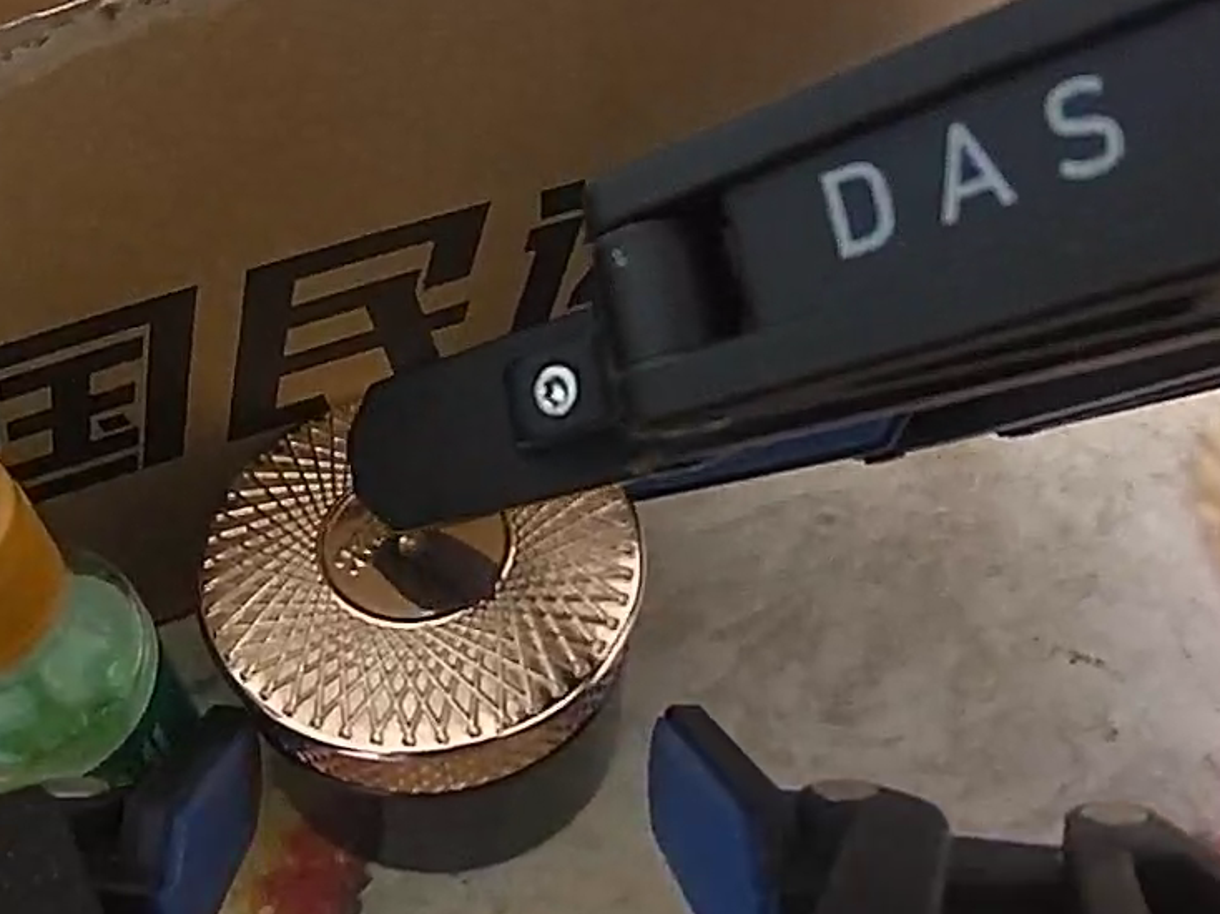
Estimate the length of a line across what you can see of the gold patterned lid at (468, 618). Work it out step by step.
Real span: about 5.4 cm
Edges: (208, 543), (617, 661)
Apparent span = sqrt((617 - 208)^2 + (661 - 543)^2) = 426 px
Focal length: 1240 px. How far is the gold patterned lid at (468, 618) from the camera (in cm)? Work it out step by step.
Distance = focal length * real span / apparent span = 1240 * 5.4 / 426 = 15.7 cm
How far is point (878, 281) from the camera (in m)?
0.07
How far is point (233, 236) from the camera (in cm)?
14.7
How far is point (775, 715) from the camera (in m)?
0.18
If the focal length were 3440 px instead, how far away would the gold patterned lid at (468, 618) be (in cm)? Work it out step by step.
Distance = focal length * real span / apparent span = 3440 * 5.4 / 426 = 43.6 cm
